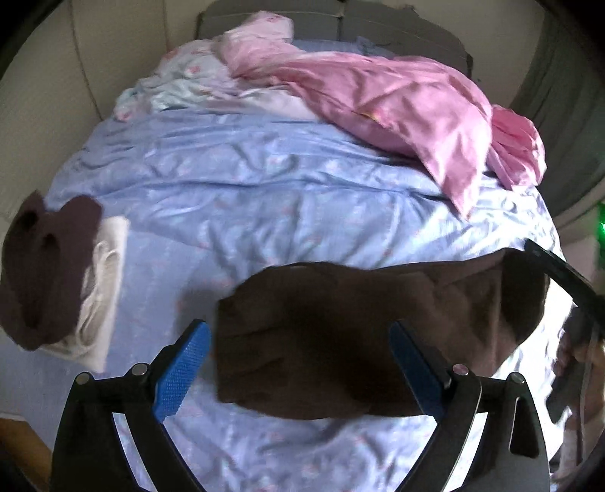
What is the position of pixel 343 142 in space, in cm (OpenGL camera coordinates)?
(8.3, 21.2, -39.1)

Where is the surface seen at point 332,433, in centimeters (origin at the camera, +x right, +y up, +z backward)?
(4.0, -20.7, -21.3)

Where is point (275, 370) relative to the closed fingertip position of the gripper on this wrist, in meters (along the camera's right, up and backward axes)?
(-0.021, -0.070, -0.066)

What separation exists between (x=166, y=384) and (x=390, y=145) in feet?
1.492

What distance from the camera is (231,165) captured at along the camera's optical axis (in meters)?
0.354

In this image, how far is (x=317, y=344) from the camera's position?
0.686ft

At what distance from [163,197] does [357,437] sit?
1.479ft

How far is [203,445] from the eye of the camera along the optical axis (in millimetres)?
193

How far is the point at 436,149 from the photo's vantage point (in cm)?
33.6

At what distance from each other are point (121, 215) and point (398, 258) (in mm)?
452

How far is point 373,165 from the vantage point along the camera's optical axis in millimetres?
362

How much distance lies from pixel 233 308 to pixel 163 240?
17.9 cm

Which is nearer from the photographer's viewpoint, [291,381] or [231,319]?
[291,381]

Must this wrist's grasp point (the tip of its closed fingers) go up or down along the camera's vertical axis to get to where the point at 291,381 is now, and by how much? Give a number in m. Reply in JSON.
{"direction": "down", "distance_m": 0.080}

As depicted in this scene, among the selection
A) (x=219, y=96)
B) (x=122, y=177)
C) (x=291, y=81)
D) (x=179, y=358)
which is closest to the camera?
(x=179, y=358)

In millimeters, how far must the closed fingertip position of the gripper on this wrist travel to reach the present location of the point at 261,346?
97

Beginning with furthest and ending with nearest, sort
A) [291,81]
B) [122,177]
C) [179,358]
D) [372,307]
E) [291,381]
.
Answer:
[291,81]
[122,177]
[372,307]
[291,381]
[179,358]

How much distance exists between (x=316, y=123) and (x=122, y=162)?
0.413 m

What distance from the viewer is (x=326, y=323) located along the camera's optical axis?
215 millimetres

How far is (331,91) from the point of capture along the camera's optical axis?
1.228 feet

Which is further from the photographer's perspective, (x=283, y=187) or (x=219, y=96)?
(x=219, y=96)

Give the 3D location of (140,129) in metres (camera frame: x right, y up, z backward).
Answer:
(-0.416, 0.335, -0.437)

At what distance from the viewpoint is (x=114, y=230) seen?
0.274 meters

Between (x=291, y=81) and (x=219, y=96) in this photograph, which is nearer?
(x=291, y=81)

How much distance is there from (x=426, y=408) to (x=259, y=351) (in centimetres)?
16.8

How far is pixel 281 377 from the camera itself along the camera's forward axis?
0.635 feet

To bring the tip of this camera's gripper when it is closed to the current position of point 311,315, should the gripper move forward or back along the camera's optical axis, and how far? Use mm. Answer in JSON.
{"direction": "forward", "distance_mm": 89}
